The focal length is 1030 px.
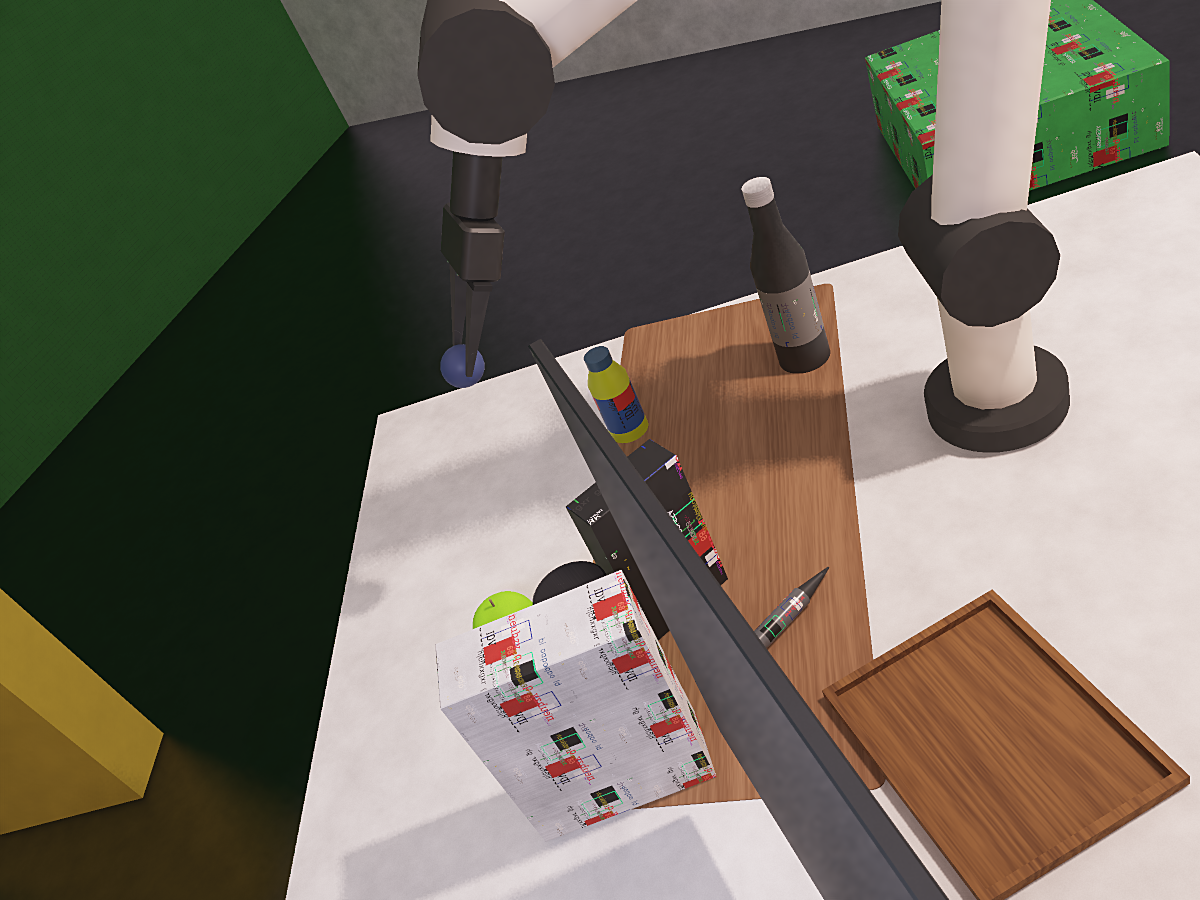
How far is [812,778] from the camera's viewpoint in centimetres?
35.7

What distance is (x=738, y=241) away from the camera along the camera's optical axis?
2.860 meters

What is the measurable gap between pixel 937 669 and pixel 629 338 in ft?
2.124

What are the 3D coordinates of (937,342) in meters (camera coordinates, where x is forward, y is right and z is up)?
(1.145, 0.374, 0.119)

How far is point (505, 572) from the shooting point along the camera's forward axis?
1.120m

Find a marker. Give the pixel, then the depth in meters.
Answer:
(788, 610), 0.929 meters

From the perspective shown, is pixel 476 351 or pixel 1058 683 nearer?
pixel 1058 683

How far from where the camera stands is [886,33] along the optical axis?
3.476m

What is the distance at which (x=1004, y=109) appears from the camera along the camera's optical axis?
80.1 cm

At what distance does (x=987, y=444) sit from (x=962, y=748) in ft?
1.053

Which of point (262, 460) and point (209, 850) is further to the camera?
point (262, 460)

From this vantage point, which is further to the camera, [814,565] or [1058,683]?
[814,565]

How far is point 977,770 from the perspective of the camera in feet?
2.555

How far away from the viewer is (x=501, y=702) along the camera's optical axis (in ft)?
2.449

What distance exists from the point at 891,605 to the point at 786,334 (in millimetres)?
358

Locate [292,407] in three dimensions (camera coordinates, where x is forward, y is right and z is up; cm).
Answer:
(305.3, -90.7, 12.5)

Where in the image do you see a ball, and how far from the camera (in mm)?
(457,367), 922 mm

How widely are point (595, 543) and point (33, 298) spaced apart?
310.4 centimetres

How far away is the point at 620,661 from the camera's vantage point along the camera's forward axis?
74.3 cm
